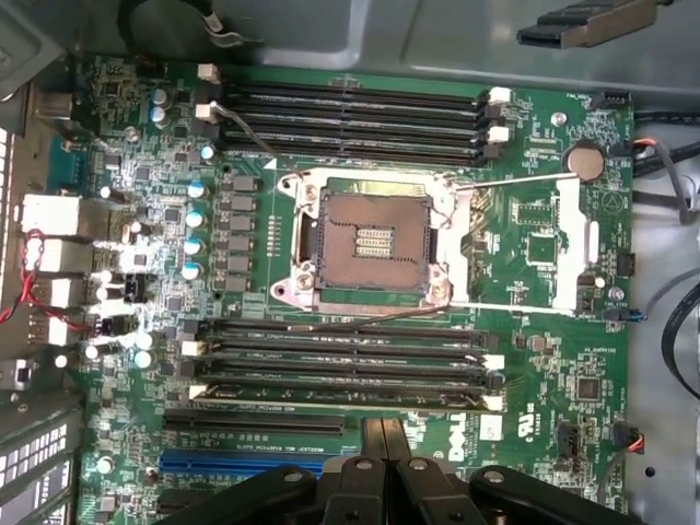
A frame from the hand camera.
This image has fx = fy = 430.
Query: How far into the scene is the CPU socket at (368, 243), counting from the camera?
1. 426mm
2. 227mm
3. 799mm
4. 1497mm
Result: 2
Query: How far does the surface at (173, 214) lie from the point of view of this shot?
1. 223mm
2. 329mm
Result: 1
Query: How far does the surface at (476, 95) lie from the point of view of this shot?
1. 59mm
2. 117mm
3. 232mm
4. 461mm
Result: 3
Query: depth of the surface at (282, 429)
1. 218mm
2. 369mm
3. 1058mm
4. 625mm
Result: 1
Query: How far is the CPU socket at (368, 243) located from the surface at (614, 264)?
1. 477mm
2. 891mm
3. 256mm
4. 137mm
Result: 4
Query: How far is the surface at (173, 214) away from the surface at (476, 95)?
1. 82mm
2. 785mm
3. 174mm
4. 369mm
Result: 3
